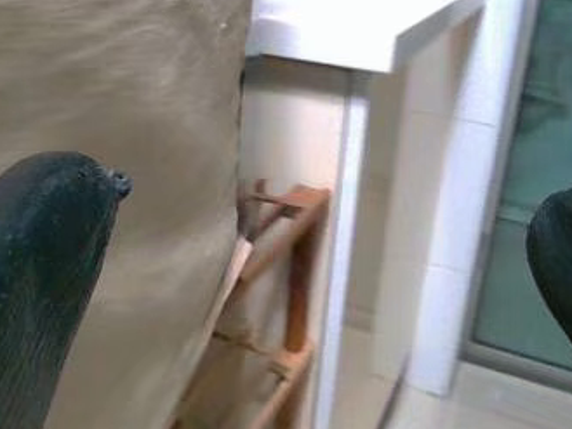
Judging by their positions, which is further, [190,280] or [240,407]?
[240,407]

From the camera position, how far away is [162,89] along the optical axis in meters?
0.364

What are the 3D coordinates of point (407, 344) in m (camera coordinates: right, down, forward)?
(0.207, 0.220, 1.235)

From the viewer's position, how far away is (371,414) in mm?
1047

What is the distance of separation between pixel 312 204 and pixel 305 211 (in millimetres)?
16

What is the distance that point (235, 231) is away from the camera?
0.534 meters

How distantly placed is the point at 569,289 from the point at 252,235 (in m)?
0.509

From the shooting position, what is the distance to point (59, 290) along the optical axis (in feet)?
0.275

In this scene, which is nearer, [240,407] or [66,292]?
[66,292]

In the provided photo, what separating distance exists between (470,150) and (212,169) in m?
0.752

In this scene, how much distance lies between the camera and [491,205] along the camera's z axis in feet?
3.914

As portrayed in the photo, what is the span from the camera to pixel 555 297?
9.9 centimetres

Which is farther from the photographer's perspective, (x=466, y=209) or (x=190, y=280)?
(x=466, y=209)

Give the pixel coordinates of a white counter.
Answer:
[371, 14]

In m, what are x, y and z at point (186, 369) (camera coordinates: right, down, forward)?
(-0.065, 0.100, 0.470)

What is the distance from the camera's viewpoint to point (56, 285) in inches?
3.24

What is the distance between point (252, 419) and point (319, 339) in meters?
0.107

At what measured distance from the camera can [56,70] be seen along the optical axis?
27.6cm
